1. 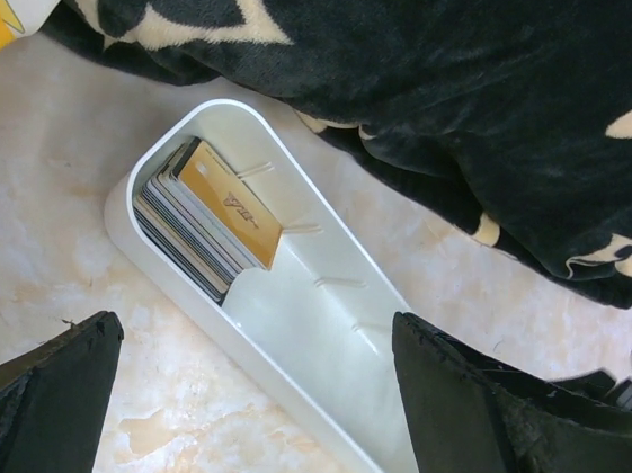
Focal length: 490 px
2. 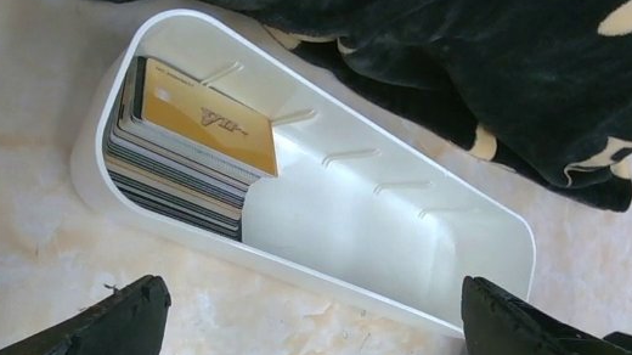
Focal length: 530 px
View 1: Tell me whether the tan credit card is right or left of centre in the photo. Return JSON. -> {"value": "left"}
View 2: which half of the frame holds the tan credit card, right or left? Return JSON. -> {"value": "left"}
